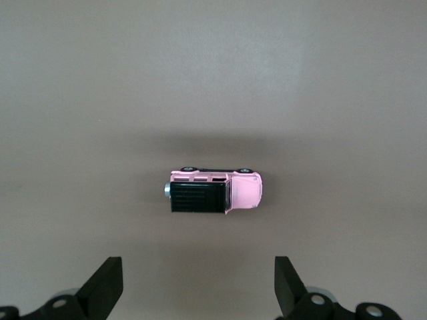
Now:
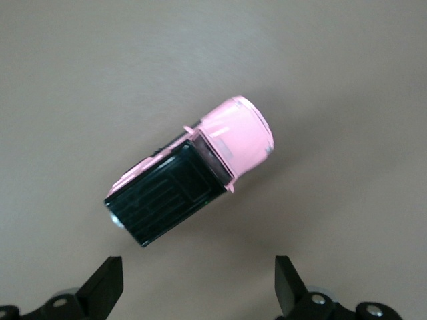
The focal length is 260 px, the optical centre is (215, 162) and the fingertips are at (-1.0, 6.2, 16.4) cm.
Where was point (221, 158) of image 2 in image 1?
[231, 197]
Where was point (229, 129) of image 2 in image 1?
[243, 187]
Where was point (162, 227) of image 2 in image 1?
[187, 209]
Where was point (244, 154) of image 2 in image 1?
[242, 201]
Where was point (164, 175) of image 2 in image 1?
[204, 190]
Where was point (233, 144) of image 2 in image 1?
[240, 194]
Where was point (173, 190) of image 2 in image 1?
[203, 198]
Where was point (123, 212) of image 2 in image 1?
[175, 192]
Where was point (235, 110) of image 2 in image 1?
[252, 180]
